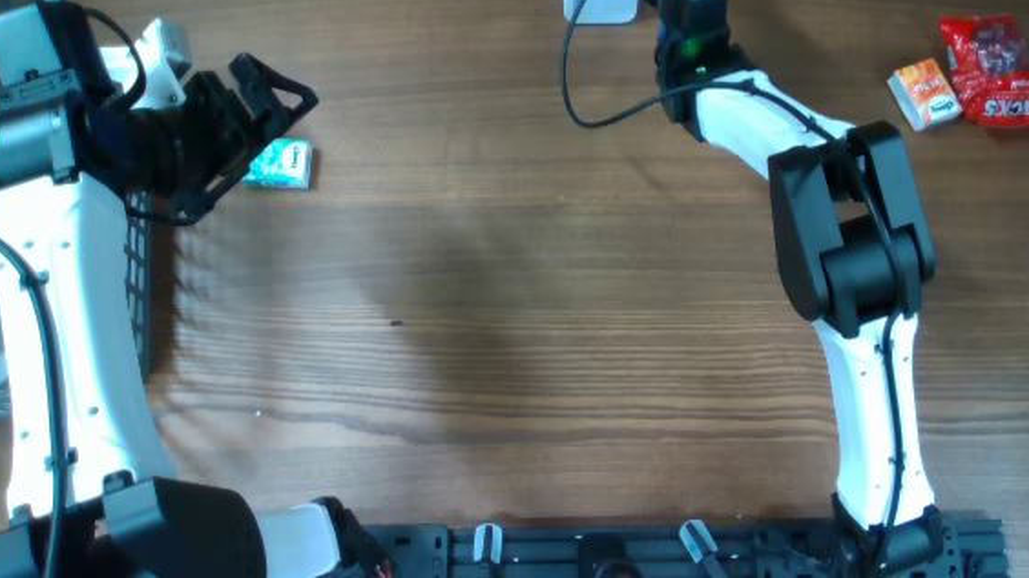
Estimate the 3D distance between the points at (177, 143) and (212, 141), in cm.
3.1
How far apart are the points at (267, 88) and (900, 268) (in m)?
0.478
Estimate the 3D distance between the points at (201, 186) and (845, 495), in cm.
57.3
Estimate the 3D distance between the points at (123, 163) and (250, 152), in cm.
11.8
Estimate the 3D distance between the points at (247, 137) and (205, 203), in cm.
10.7
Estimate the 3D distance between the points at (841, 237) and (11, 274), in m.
0.501
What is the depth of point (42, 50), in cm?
51.1
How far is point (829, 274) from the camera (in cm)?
57.8
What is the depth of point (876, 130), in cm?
58.7
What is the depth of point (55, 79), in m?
0.513
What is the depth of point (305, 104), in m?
0.674
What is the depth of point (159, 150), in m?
0.572
